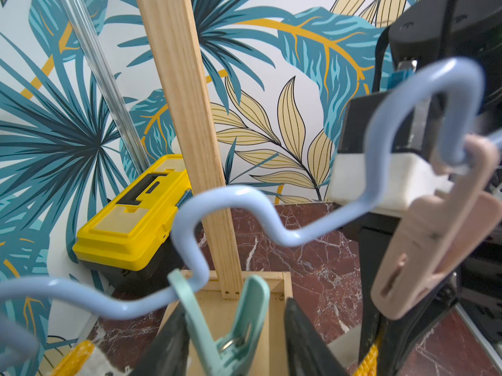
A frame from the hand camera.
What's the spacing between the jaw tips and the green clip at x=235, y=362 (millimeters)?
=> 19 mm.
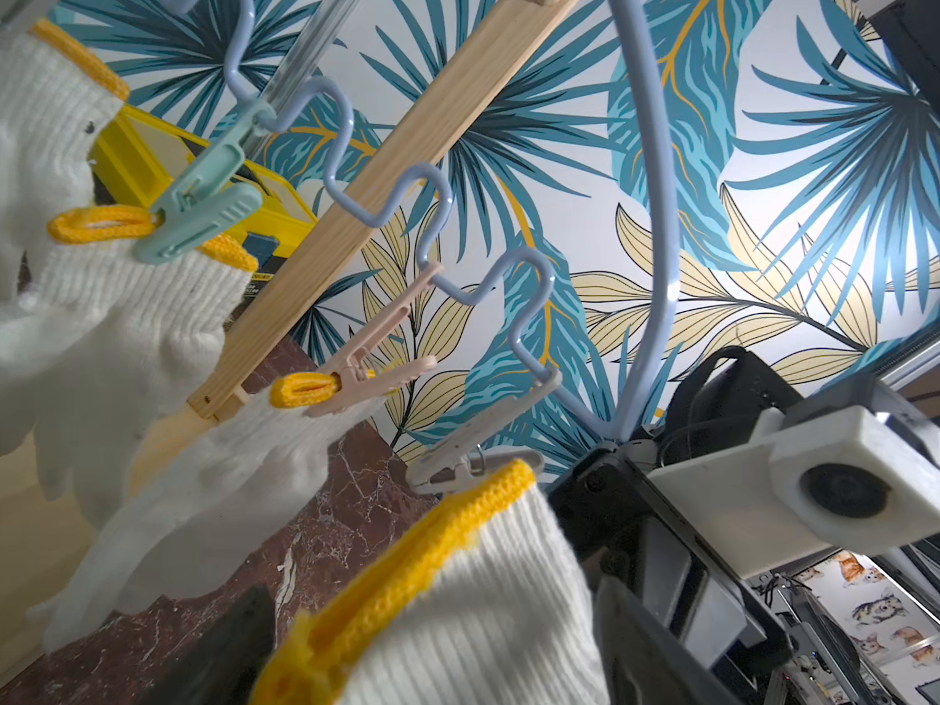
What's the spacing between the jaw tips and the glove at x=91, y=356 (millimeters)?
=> 207 mm.
